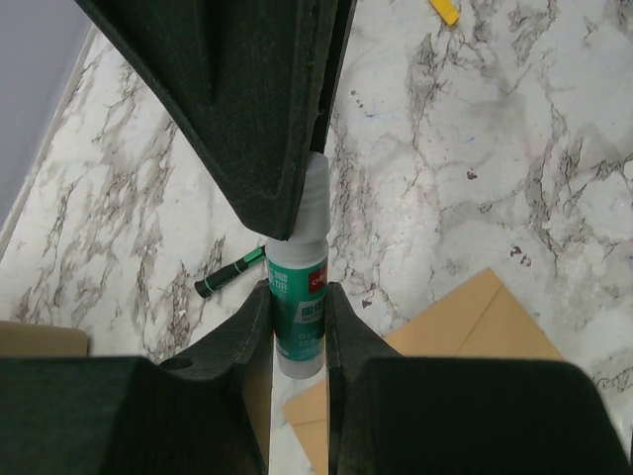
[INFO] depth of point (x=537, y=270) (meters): 0.320
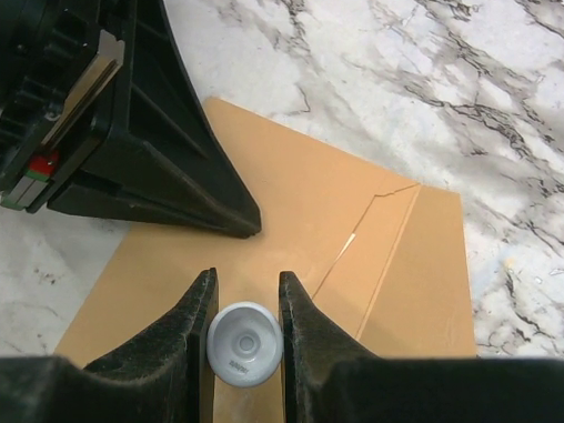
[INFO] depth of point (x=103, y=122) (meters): 0.124
